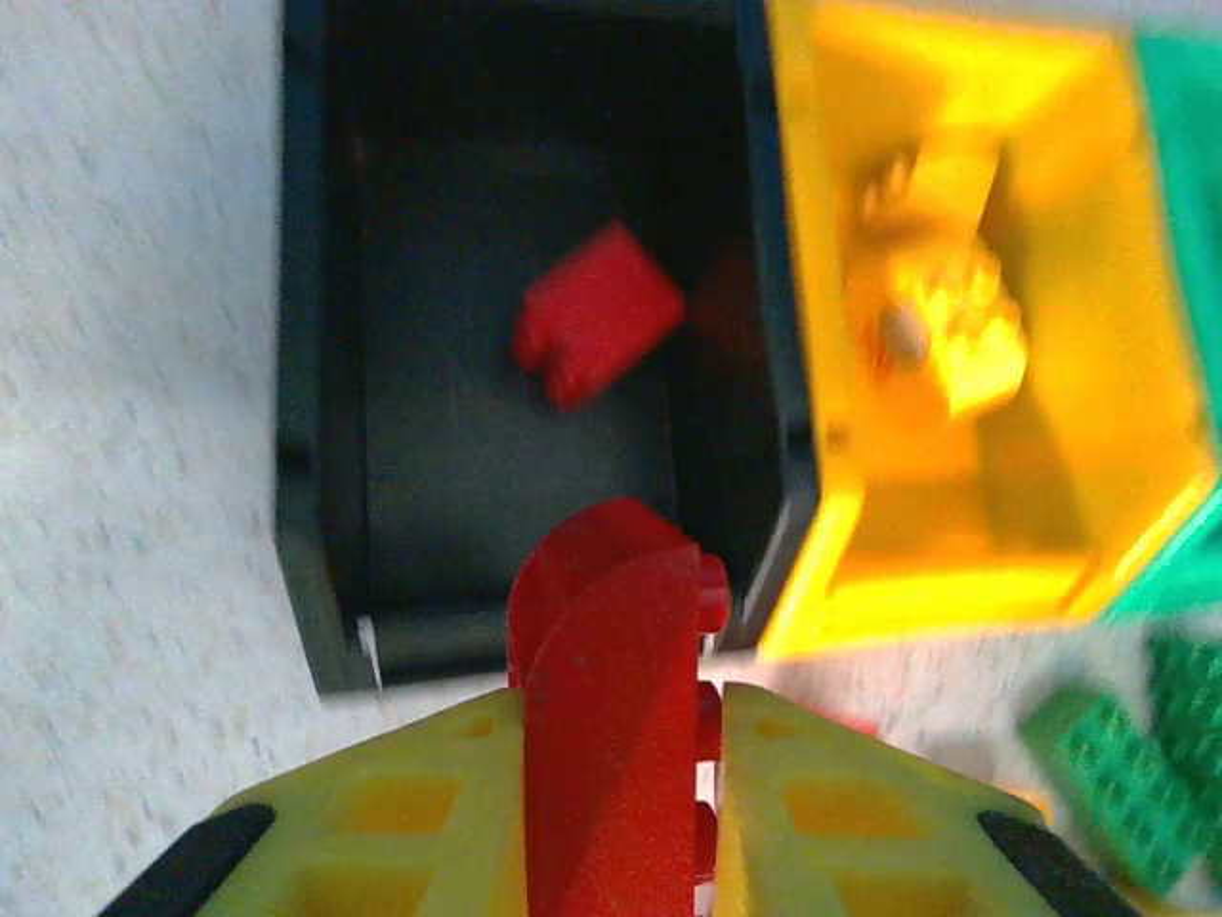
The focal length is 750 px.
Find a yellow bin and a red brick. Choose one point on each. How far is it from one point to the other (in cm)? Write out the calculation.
Yellow bin: at (1079, 516), depth ~ 23.7 cm
Red brick: at (608, 631), depth ~ 7.5 cm
Offset across the image ~ 15.1 cm
Depth offset = 23.7 - 7.5 = 16.2 cm
Distance = sqrt(offset across the image**2 + depth offset**2) = sqrt(15.1**2 + 16.2**2) = 22.1 cm
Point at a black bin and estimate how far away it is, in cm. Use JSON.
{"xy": [316, 402], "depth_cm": 15.3}
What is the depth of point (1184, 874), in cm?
27.2
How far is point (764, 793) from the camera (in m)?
0.07
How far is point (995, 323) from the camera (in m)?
0.24
